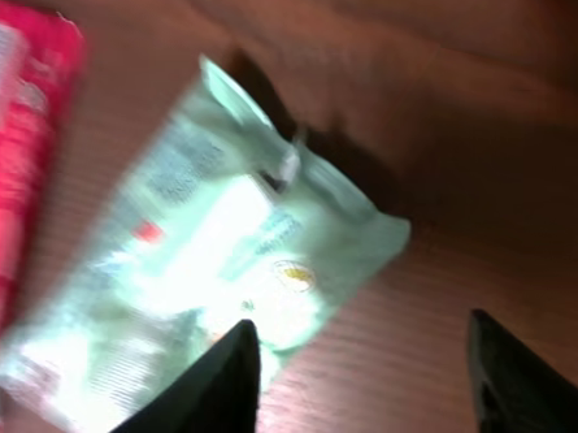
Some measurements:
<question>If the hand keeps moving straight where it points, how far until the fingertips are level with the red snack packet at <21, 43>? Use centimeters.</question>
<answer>Roughly 7.5 cm</answer>
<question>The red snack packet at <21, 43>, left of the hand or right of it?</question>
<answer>Left</answer>
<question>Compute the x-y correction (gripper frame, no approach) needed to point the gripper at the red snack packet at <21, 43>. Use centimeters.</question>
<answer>Left 11.1 cm and up 6.0 cm</answer>
